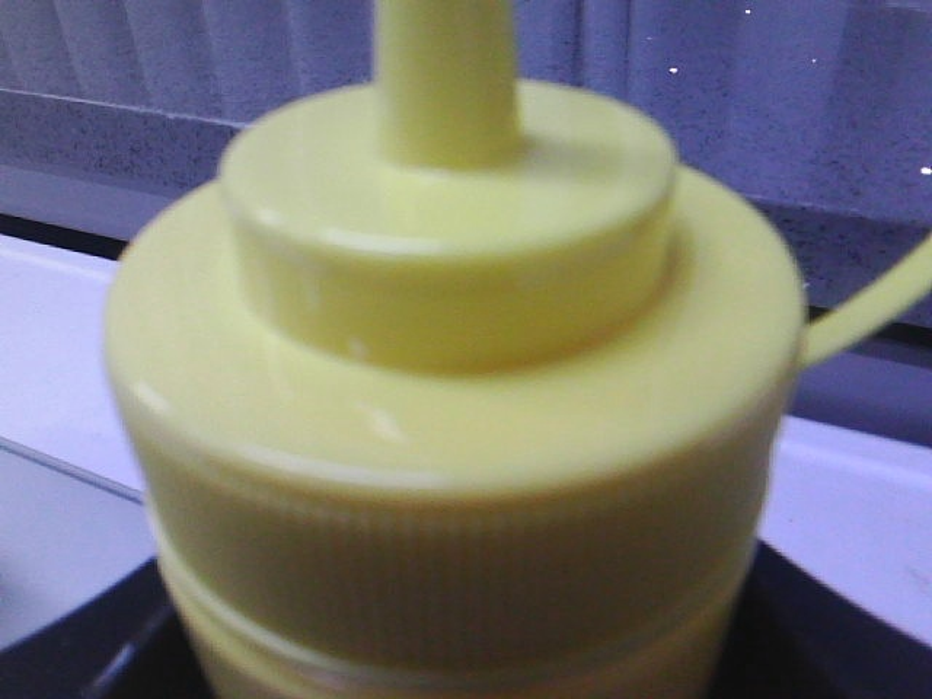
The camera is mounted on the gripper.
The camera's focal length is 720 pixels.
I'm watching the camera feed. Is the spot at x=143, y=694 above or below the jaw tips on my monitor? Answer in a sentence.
The spot at x=143, y=694 appears below the jaw tips in the camera image.
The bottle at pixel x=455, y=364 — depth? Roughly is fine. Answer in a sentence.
In this image, the depth of the bottle is roughly 6 cm.
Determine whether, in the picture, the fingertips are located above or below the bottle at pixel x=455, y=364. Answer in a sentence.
In the picture, the fingertips are below the bottle at pixel x=455, y=364.
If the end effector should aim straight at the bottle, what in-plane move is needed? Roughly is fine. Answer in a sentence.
The horizontal and vertical correction to target the bottle is 0 cm left and 5 cm up.
